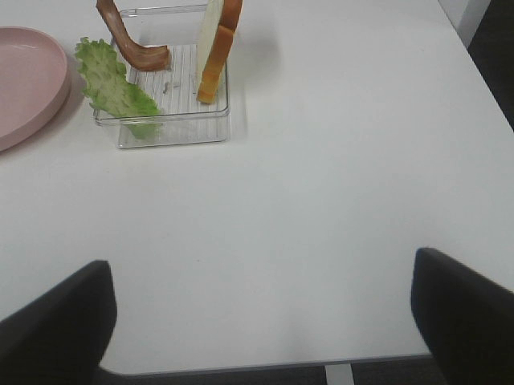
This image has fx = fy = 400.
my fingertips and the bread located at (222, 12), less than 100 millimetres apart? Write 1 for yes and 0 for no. 0
